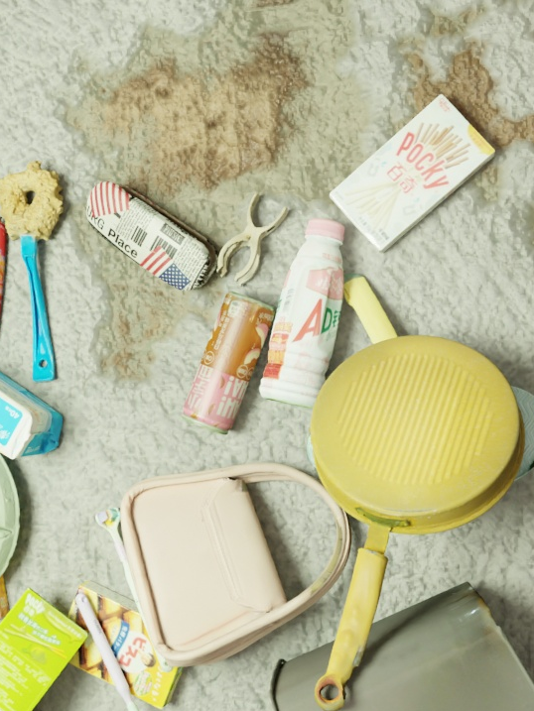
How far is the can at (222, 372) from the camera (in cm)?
98.2
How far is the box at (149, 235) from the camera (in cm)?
100.0
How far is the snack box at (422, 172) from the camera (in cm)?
96.1
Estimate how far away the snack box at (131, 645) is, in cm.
101.0
